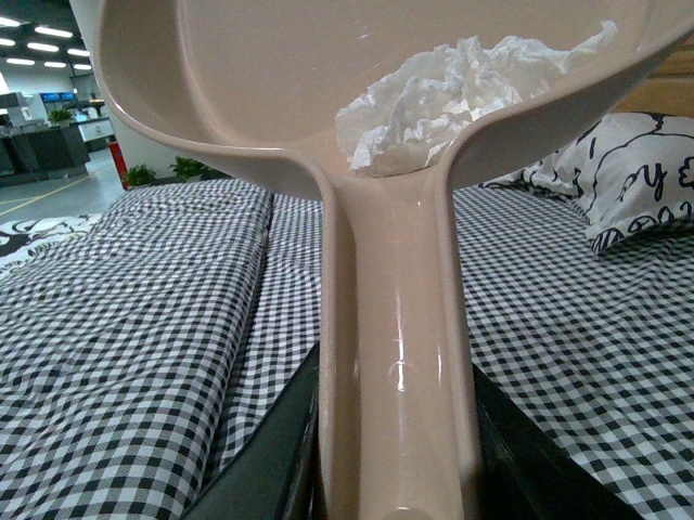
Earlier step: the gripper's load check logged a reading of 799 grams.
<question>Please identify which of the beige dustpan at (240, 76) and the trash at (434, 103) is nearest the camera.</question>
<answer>the trash</answer>
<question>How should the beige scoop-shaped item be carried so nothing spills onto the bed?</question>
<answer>Grip it firmly by the handle and keep the pan level so its contents don't slide out.</answer>
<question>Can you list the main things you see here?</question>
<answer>Dustpan, crumpled tissue, checked bedding, pillow, green plants</answer>
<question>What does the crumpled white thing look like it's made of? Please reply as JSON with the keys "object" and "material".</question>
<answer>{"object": "crumpled white thing", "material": "thin paper or tissue"}</answer>
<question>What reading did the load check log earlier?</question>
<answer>The load check logged 799 grams.</answer>
